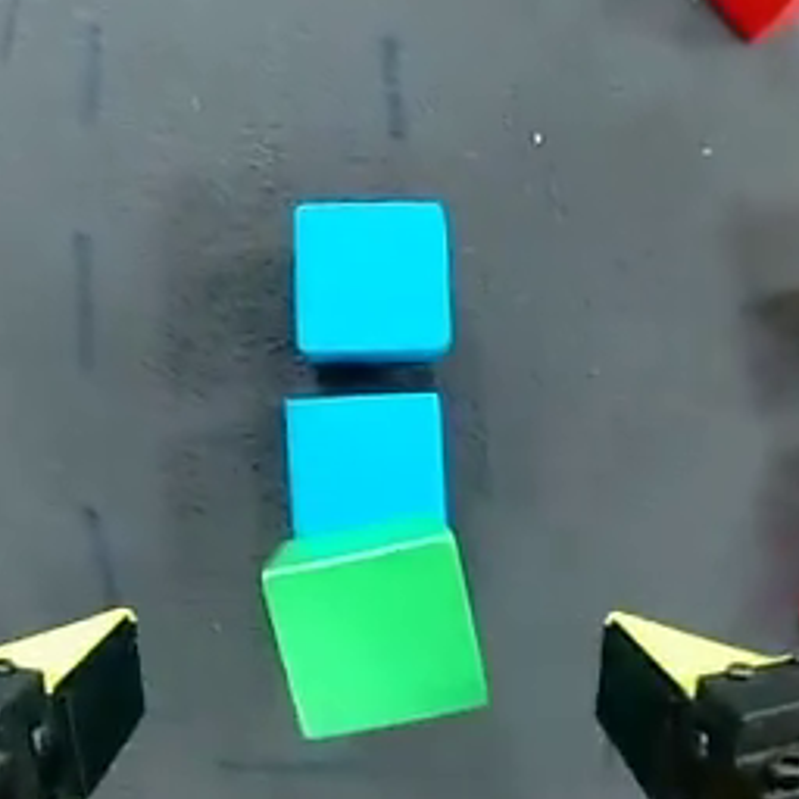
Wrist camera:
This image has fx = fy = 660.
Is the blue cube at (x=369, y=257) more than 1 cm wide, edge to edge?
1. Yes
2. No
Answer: 1
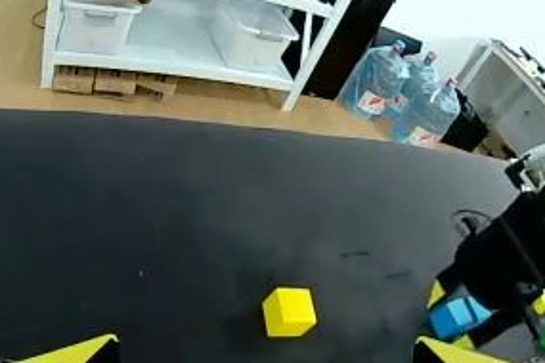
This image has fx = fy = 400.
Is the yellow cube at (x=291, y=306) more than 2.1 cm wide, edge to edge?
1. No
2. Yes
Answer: 2
